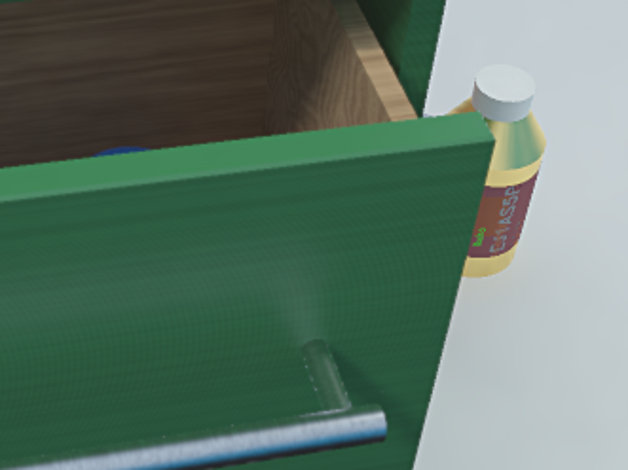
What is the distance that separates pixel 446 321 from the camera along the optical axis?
1.447ft

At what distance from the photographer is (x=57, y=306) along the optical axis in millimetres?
389

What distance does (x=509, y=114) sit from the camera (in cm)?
75.5

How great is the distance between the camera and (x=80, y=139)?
559mm

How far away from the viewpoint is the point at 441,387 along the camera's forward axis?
2.485 ft

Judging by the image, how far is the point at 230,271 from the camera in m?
0.40

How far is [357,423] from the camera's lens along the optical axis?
0.41m

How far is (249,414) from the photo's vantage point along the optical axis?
44.6cm

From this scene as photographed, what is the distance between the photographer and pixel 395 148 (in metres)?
0.39

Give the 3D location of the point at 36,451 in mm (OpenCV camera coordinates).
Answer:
(-81, 64, 429)
